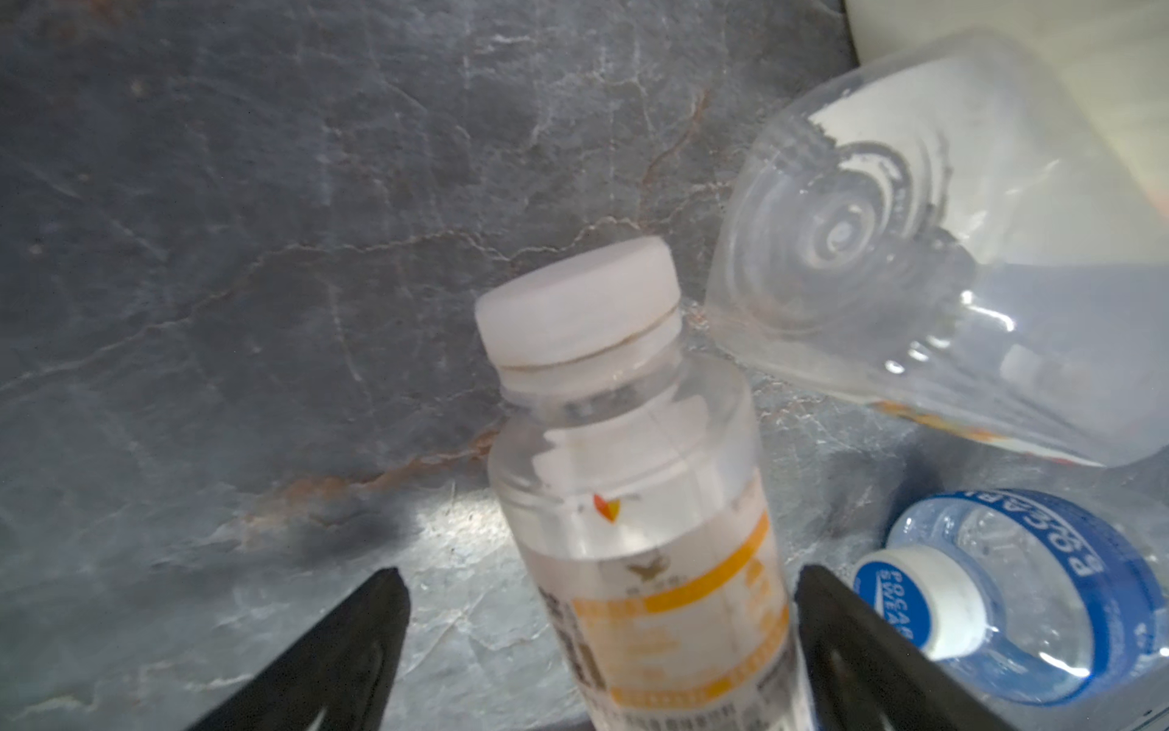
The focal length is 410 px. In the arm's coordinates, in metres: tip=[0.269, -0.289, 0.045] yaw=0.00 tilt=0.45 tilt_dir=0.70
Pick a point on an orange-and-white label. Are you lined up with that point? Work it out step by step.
Orange-and-white label: at (671, 620)
Going straight down, the gripper lands at: (588, 598)
Error right in the image ≈ 0.007 m
Error up in the image ≈ 0.013 m (measured in the arm's xy plane; from this camera angle, the point appears below the landing spot)
Image right, in the arm's axes = (cos(yaw), sin(yaw)) = (cos(0.00), sin(0.00)) = (1.000, 0.000)
Image up, in the arm's axes = (-sin(yaw), cos(yaw)) = (0.000, 1.000)
Move = error right * image right + error up * image up = 0.007 * (1.000, 0.000) + 0.013 * (0.000, 1.000) = (0.007, 0.013) m
New position = tip + move = (0.269, -0.289) + (0.007, 0.013) = (0.276, -0.276) m
Distance to move = sqrt(0.007^2 + 0.013^2) = 0.015 m
Lined up (within 0.02 m)? 0.015 < 0.02, so yes
